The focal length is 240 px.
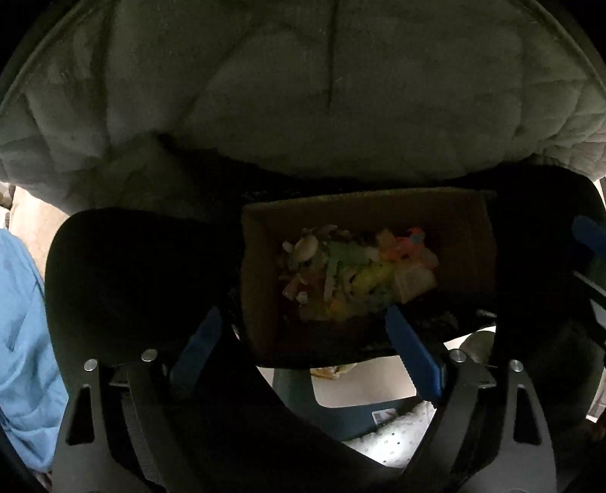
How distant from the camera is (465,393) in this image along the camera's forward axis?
50 mm

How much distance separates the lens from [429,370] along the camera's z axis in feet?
0.222

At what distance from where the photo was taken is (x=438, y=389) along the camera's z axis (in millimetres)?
58

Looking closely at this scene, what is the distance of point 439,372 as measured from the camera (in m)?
0.062

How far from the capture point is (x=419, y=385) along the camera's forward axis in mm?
69
